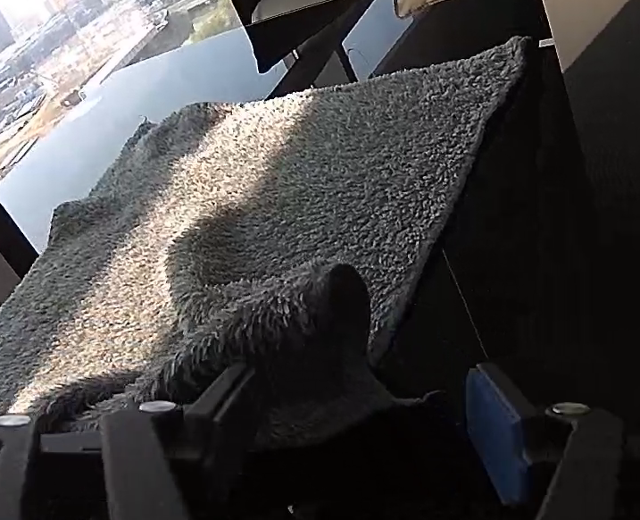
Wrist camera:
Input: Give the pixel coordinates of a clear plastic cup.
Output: I can't answer that: there isn't a clear plastic cup in the photo.
Input: Find the towel and give the pixel.
Output: (246, 213)
